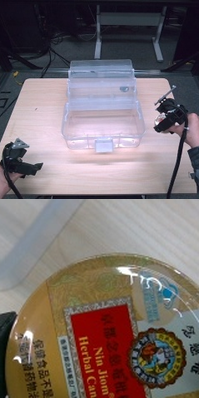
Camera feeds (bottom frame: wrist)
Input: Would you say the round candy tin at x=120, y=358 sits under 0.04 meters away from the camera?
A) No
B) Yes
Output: A)
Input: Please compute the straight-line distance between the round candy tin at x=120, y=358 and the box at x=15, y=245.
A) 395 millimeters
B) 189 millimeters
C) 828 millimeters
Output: B)
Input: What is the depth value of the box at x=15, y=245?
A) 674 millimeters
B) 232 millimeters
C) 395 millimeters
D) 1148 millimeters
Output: B)
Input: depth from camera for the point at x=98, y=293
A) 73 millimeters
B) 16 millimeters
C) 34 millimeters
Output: A)
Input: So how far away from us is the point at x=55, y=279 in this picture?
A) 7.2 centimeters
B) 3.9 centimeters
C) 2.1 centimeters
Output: A)
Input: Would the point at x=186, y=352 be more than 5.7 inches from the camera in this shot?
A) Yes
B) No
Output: B)
